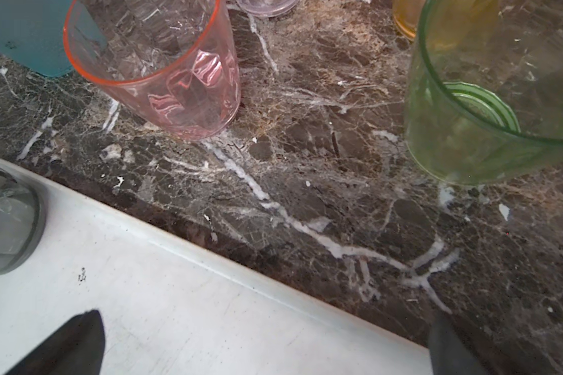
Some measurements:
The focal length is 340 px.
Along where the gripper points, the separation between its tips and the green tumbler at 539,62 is 4 inches.
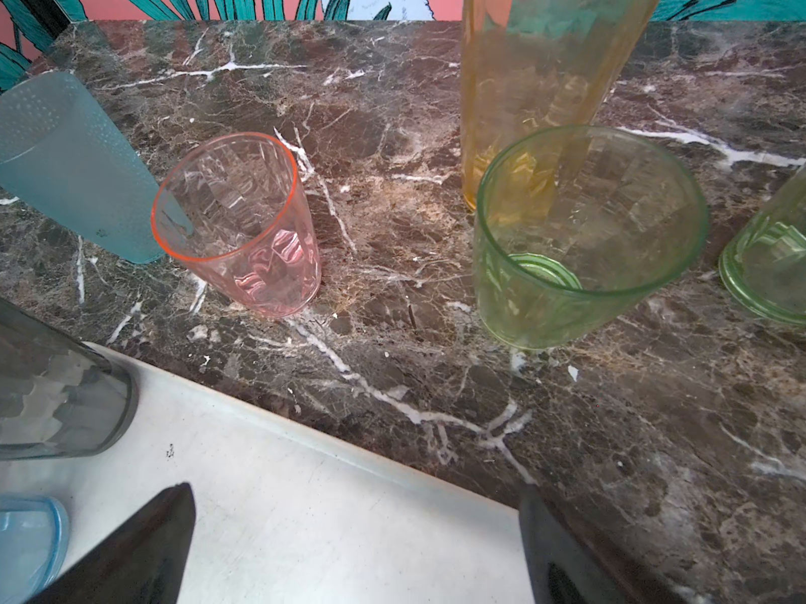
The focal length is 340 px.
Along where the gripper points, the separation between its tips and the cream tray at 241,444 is 4 inches.
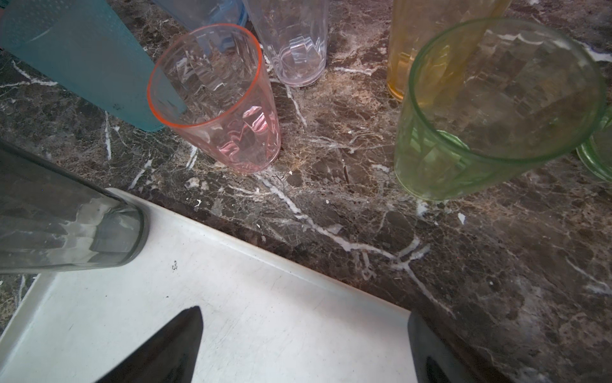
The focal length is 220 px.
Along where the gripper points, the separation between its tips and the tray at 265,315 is 2 inches.
